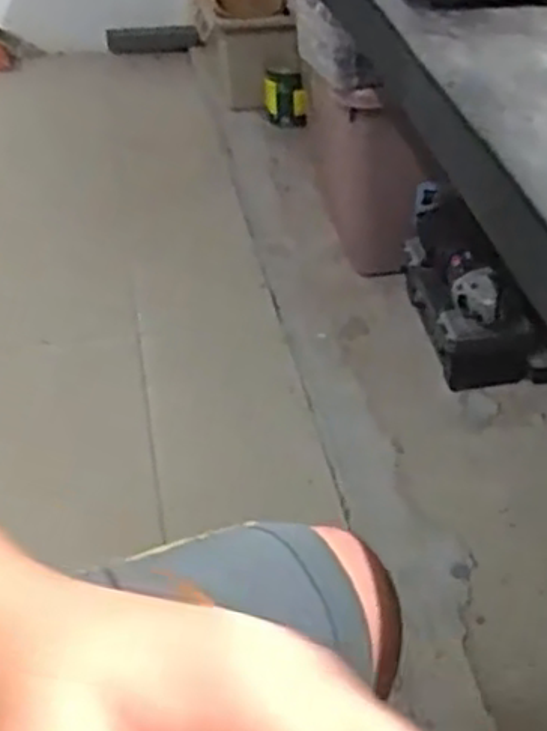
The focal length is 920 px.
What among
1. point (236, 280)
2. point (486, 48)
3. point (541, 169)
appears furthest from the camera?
point (236, 280)

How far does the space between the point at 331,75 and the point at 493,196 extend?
2.963 ft

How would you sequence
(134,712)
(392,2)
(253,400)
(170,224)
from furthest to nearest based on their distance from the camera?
(170,224), (253,400), (392,2), (134,712)

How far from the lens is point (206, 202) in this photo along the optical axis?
6.494 feet

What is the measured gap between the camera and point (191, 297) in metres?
1.749

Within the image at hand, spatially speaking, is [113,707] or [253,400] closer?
[113,707]

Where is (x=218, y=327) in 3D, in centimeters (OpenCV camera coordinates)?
(-9.3, -6.9, 166.4)

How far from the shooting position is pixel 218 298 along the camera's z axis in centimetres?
171.5

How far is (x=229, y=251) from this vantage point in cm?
183.0

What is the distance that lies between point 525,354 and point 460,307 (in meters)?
0.132

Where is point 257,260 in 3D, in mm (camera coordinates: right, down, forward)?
(-26, -197, 1756)

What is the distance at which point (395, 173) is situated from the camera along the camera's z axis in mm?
1552

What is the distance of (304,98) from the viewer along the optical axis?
6.570 ft

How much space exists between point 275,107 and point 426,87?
1528 mm

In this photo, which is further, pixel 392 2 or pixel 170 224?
pixel 170 224

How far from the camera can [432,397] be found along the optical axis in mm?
1427

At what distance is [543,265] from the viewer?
0.485 m

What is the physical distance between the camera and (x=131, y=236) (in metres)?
2.009

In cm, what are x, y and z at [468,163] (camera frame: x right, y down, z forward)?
(12.3, -12.9, 57.4)

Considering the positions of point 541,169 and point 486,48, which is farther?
point 486,48

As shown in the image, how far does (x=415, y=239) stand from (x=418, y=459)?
1.246 feet

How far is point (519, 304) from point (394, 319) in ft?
0.809

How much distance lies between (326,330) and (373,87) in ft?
1.360
